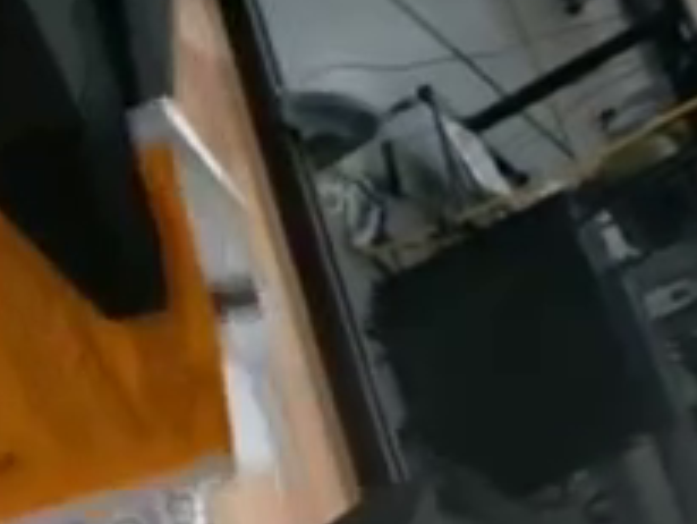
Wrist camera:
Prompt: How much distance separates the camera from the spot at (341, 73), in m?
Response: 3.231 meters

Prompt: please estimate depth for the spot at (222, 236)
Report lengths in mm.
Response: 200 millimeters

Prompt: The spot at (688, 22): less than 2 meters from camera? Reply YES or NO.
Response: NO

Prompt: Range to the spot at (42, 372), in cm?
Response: 21.0 centimeters

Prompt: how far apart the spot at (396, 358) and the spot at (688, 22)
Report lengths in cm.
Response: 127.7 centimeters

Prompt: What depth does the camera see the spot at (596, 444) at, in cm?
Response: 237.4 centimeters

